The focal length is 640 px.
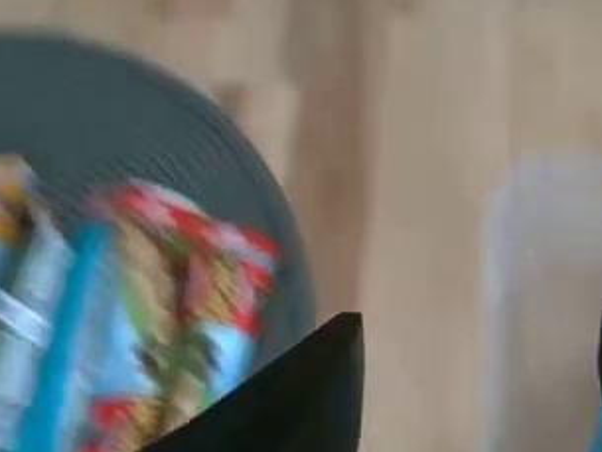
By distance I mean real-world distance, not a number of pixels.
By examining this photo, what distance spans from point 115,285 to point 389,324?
113mm

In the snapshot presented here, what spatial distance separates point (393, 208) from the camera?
296mm

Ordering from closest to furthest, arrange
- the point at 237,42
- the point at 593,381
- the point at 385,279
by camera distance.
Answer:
the point at 593,381 → the point at 385,279 → the point at 237,42

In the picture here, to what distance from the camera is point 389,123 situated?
31.3 cm

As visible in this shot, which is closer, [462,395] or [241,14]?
[462,395]

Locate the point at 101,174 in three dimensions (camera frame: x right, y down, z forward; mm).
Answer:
(-93, -25, 330)

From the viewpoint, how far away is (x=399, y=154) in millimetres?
306

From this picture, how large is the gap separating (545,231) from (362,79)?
12.1cm

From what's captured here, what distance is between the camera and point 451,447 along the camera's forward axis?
0.252 metres

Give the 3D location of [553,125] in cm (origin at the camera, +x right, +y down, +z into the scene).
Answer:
(12.3, -4.9, 29.7)

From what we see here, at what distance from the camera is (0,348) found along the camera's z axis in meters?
0.271

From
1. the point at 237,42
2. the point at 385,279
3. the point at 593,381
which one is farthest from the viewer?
the point at 237,42

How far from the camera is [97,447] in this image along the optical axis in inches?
9.91

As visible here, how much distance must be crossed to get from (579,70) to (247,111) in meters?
0.169

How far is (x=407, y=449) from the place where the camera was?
25.5cm

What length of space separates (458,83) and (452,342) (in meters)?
0.132

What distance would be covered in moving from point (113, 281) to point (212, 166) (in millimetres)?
76

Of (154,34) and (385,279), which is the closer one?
(385,279)

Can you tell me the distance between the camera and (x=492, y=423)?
252 mm

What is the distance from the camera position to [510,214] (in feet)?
0.931

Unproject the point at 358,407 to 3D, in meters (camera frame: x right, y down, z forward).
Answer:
(0.009, 0.028, 0.097)

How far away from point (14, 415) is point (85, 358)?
3.2 cm

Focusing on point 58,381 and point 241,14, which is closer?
point 58,381
